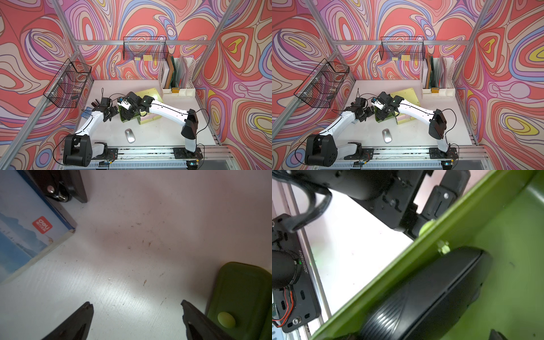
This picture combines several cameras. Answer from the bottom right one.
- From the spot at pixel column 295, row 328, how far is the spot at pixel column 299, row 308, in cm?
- Approximately 3.1 cm.
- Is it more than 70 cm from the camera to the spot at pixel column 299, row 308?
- Nope.
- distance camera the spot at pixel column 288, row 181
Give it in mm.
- Approximately 99 mm.
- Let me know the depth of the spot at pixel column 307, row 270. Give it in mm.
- Approximately 334 mm.
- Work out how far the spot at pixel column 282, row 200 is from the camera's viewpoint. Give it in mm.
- Approximately 364 mm.
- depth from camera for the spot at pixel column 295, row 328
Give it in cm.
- Approximately 31.5 cm.
